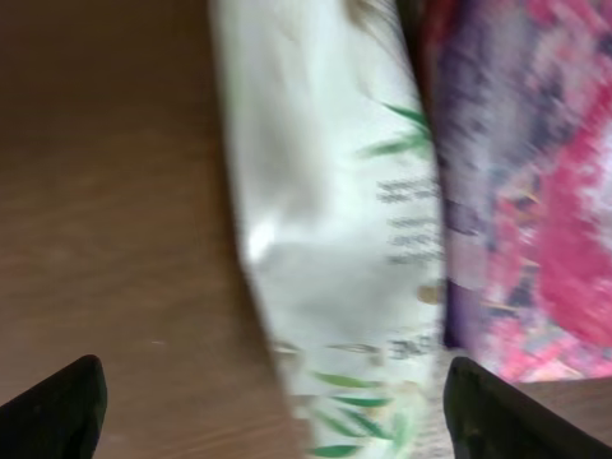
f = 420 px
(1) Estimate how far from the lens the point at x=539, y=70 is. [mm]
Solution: Approx. 114 mm.
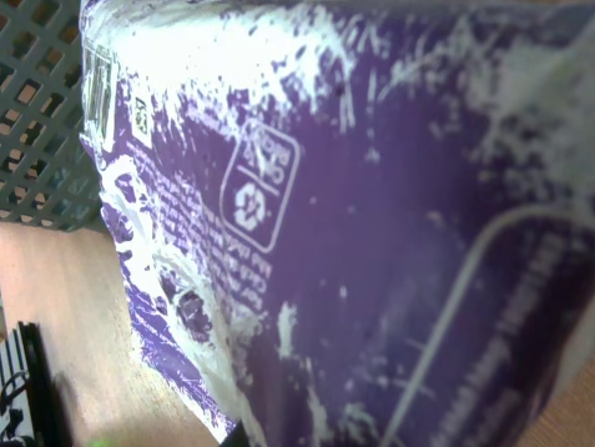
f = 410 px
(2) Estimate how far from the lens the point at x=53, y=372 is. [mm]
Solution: Approx. 526 mm.
